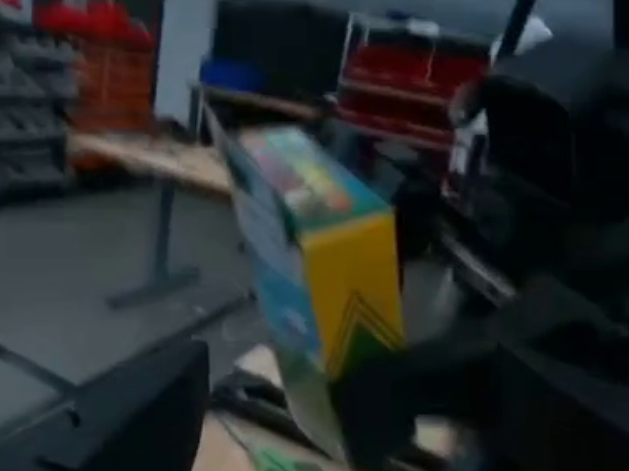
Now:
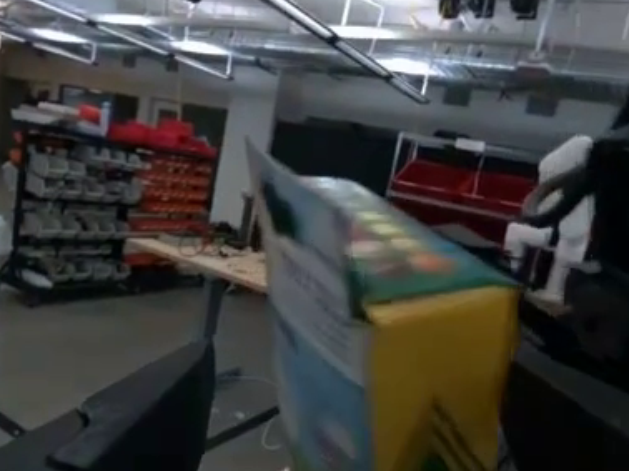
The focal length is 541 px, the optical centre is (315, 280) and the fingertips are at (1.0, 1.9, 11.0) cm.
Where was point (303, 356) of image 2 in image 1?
[266, 272]
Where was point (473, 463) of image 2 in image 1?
[387, 329]
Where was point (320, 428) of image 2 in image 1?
[284, 316]
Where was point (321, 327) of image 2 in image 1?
[273, 251]
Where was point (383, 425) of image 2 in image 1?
[322, 313]
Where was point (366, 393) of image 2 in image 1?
[308, 294]
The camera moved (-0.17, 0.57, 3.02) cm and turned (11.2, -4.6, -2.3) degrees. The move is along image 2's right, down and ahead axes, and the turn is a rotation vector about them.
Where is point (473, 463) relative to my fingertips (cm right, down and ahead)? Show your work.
Match in image 1: (387, 329)
Lens distortion: small
With the camera's turn undone = (387, 329) rotated by (-11.2, 4.6, 2.3) degrees = (431, 444)
Parallax in x = 431 − 473 = -42 px
Pixels from centre = 431 − 315 = 116 px
Depth = (focal length × move right − pixels from centre × move ahead) ÷ parallax = (541 × (-0.17) − 116 × 3.02) ÷ (-42) = (-91.97 − 350.32) ÷ (-42) = -442.29 ÷ (-42) = 10.5 cm
Right of the camera = (x − centre x) × depth ÷ focal length = (473 − 315) × 10.5 ÷ 541 = 3.1 cm
Down from the camera = (y − centre y) × depth ÷ focal length = (463 − 280) × 10.5 ÷ 541 = 3.6 cm
Offset = (right, down, depth) − fingertips = (3.1, 3.6, 10.5) − (1.0, 1.9, 11.0) = (2.1, 1.7, -0.5) cm
Between the fingers? maybe
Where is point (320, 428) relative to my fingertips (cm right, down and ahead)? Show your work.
Match in image 1: (284, 316)
Lens distortion: small
With the camera's turn undone = (284, 316) rotated by (-11.2, 4.6, 2.3) degrees = (324, 424)
Parallax in x = 324 − 320 = 4 px, too small to triangulate
Estimated depth ≈ 10.7 cm
Right of the camera = (x − centre x) × depth ÷ focal length = (320 − 315) × 10.7 ÷ 541 = 0.1 cm
Down from the camera = (y − centre y) × depth ÷ focal length = (428 − 280) × 10.7 ÷ 541 = 2.9 cm
Offset = (right, down, depth) − fingertips = (0.1, 2.9, 10.7) − (1.0, 1.9, 11.0) = (-0.9, 1.0, -0.3) cm
Between the fingers? yes
